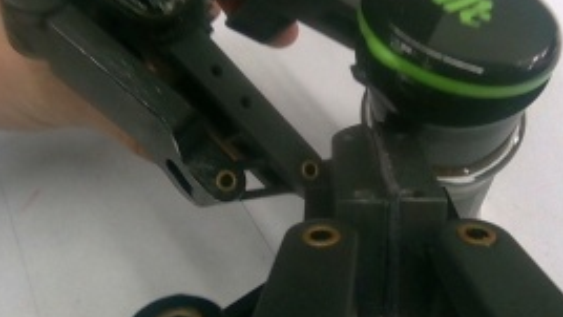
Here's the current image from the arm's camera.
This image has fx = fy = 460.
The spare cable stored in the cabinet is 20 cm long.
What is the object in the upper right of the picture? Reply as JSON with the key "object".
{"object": "cup-like container with a lid"}
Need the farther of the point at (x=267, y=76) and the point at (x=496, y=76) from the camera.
I'd go with the point at (x=267, y=76).
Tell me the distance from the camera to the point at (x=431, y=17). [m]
Its depth is about 0.083 m.
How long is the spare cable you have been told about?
20 cm
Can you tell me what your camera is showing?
Dark gripper linkages with brass-coloured pivots are in the foreground, with a hand at the left and a cup-like container on a white surface at the right.
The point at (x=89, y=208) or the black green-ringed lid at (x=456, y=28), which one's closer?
The nearer one is the black green-ringed lid at (x=456, y=28).
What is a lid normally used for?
It closes the top of a container to keep its contents in.
